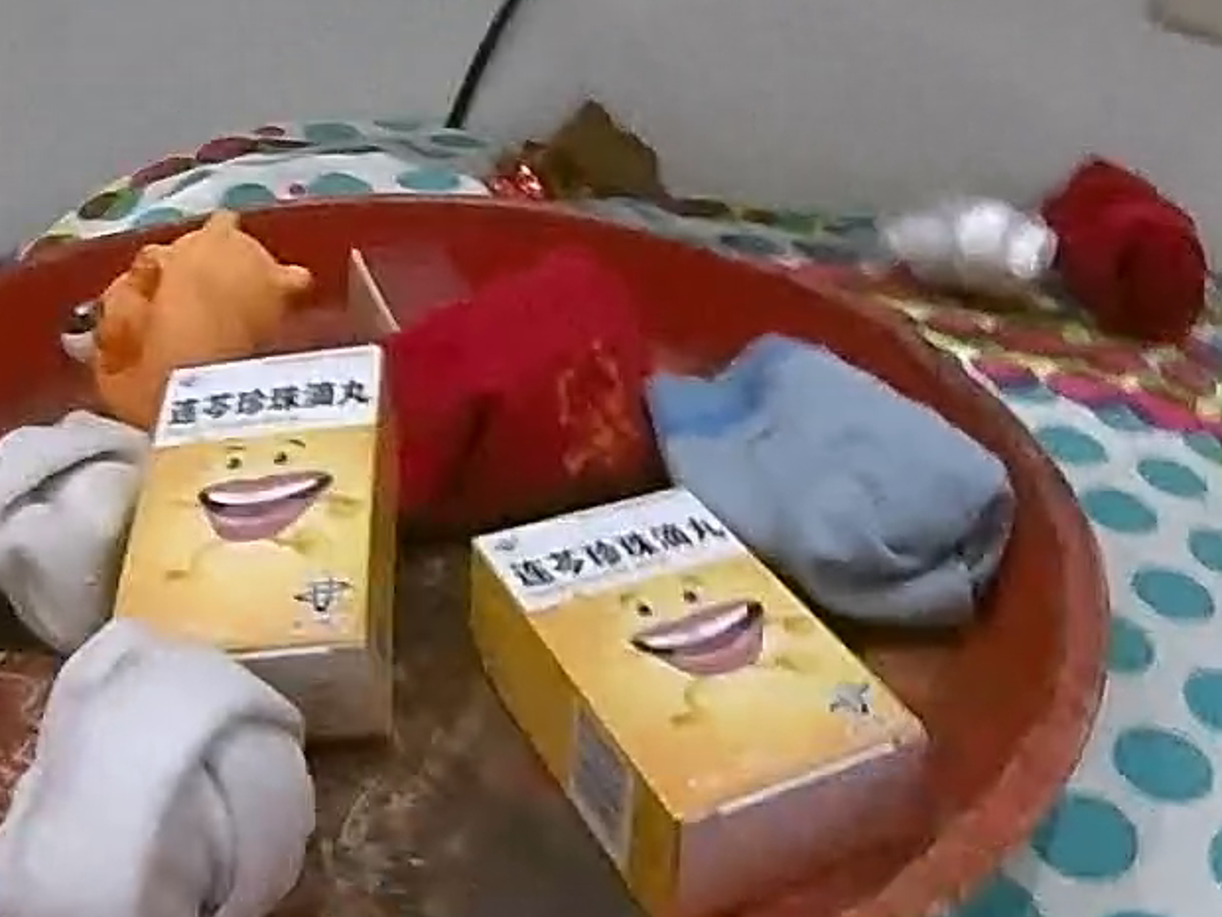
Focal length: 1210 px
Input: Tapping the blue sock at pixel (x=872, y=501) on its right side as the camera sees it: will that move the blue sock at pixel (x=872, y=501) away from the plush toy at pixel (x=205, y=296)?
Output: no
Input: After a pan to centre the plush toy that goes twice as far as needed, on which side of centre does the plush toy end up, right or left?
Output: right
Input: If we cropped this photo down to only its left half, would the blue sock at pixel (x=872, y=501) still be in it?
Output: no
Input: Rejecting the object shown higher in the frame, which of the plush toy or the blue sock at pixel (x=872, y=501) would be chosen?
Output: the blue sock
